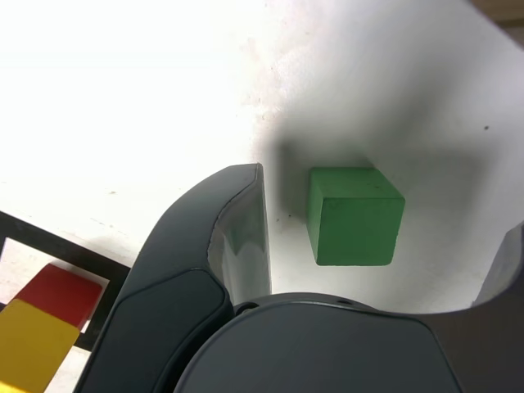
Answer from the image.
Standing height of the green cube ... 4 centimeters
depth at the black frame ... 21 centimeters
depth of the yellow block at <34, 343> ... 17 centimeters
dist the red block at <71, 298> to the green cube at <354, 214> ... 19 centimeters
